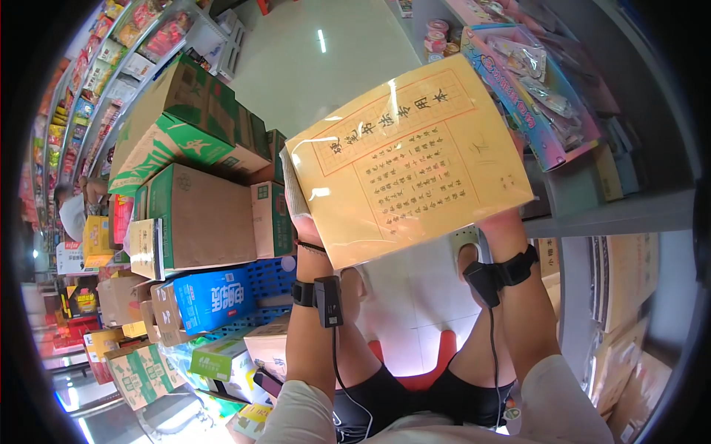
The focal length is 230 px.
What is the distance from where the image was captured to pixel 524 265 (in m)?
0.24

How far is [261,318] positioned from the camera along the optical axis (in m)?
0.96

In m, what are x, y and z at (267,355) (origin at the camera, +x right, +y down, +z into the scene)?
(-0.294, 0.375, 0.567)

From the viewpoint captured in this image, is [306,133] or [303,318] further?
[303,318]

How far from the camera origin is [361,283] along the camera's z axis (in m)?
0.83

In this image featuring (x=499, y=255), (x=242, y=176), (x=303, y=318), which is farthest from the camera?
(x=242, y=176)

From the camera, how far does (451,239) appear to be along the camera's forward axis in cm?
80.8

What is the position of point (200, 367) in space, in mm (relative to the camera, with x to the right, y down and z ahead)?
(-592, 489, 549)

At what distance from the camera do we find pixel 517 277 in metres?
0.24

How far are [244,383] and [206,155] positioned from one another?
0.71 metres

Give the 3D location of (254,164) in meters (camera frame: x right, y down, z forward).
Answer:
(-0.344, -0.209, 0.630)

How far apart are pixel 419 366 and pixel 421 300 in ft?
1.00

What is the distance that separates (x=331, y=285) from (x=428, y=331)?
708 millimetres

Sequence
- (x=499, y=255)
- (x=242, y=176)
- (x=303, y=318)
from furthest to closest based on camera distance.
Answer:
(x=242, y=176) → (x=303, y=318) → (x=499, y=255)

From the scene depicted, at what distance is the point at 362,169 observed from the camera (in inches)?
9.91

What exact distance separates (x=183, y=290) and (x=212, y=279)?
152 mm

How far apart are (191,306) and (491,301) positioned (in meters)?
0.83

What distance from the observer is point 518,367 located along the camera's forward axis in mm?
237

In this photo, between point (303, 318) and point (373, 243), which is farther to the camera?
point (303, 318)

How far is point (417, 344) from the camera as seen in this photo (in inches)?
33.23

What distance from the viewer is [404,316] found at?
87.1cm

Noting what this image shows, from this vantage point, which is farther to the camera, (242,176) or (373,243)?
(242,176)

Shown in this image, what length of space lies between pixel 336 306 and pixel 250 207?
0.51 meters
